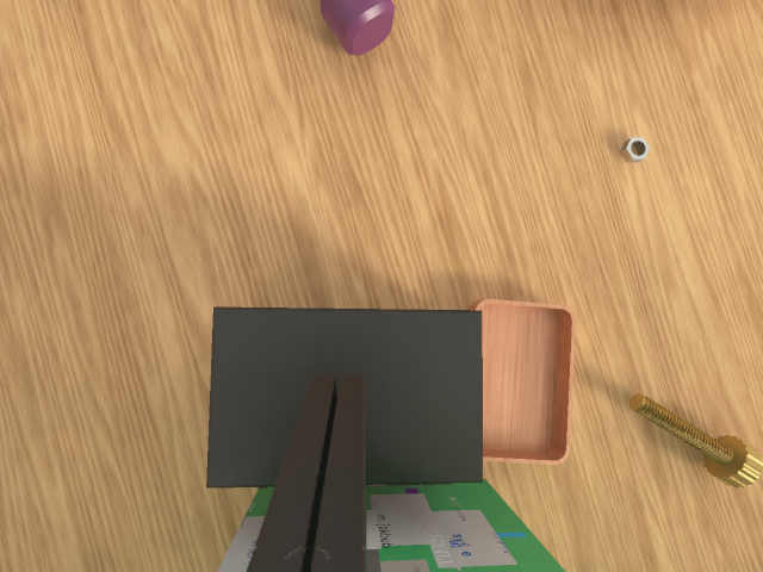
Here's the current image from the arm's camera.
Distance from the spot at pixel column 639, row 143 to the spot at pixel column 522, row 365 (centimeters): 11.2
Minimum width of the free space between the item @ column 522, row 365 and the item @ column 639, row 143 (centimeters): 7.4
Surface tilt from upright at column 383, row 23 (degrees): 0
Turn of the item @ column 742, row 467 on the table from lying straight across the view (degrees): 32
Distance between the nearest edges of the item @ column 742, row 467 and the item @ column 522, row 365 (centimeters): 2.7
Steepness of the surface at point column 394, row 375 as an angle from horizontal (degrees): 0
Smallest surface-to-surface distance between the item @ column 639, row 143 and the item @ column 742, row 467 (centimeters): 10.1
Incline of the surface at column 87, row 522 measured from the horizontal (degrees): 0
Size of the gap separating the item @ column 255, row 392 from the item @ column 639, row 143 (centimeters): 10.8
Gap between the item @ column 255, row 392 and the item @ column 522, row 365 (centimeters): 0.7
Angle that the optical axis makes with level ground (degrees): 84
